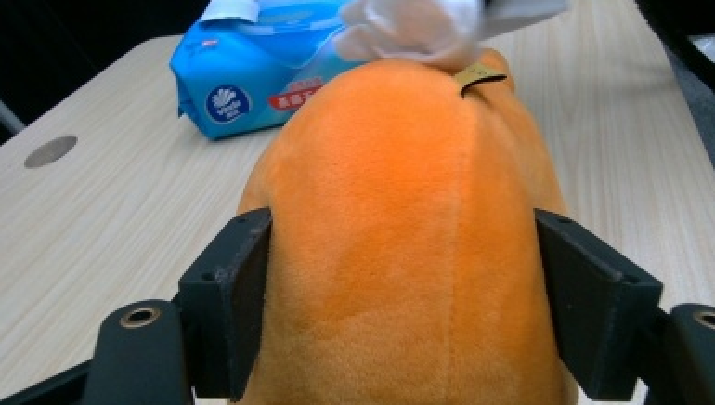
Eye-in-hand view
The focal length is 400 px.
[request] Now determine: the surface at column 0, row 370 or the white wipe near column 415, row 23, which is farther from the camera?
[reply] The surface at column 0, row 370.
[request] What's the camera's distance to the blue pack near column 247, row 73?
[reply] Approx. 29.4 centimeters.
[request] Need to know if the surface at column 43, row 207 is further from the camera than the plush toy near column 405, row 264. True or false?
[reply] True.
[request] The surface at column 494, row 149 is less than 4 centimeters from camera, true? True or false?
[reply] False.
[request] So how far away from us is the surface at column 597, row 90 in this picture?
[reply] Approx. 27.8 centimeters.
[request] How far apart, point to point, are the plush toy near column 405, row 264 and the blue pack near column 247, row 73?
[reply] Approx. 25.9 centimeters.
